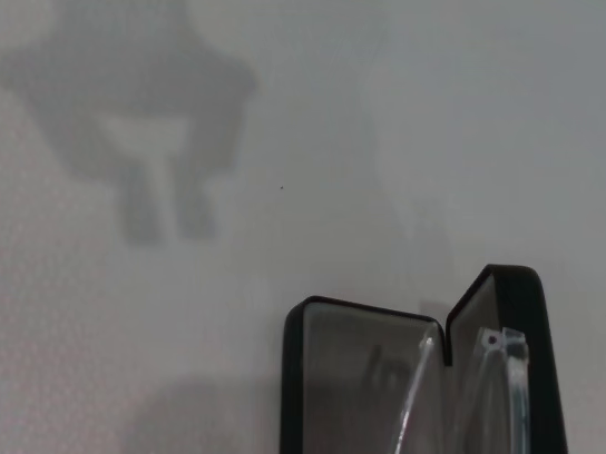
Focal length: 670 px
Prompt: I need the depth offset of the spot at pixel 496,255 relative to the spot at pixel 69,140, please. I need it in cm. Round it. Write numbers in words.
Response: seven centimetres

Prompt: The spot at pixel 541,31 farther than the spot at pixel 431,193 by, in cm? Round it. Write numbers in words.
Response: nine centimetres

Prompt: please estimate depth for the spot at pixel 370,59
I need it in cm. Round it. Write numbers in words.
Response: thirty-three centimetres

